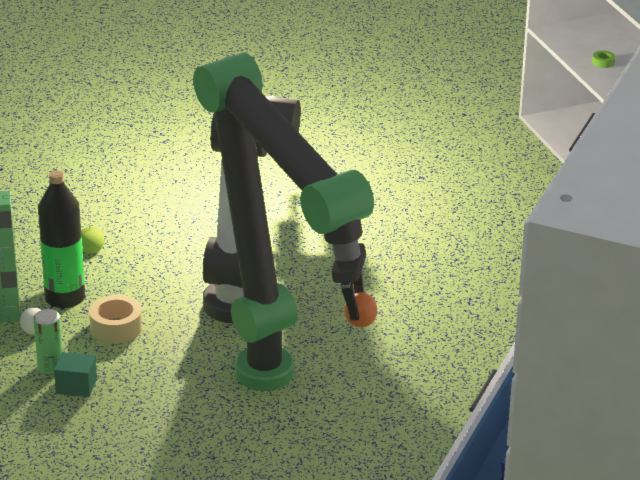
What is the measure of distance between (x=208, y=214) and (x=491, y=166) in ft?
2.330

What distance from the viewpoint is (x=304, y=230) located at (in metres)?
4.563

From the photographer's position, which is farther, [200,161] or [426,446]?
[200,161]

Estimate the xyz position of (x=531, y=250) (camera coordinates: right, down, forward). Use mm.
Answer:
(335, 17, 3158)

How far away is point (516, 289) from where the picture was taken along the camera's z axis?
437.1 centimetres

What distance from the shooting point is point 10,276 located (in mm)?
4186

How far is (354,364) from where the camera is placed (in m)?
4.134

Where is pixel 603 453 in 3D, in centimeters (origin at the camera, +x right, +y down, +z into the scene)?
(47.0, 35.4, 330.5)

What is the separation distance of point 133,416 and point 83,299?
1.404 ft

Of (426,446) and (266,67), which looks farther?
(266,67)

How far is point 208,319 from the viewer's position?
426.4cm

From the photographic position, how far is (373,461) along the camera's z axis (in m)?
3.870

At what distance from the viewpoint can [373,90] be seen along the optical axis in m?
5.124

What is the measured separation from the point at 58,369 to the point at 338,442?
0.586 meters

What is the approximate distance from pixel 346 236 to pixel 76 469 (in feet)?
2.370

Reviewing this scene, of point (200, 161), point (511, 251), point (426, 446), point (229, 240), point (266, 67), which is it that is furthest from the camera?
point (266, 67)

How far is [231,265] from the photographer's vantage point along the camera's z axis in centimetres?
419.3
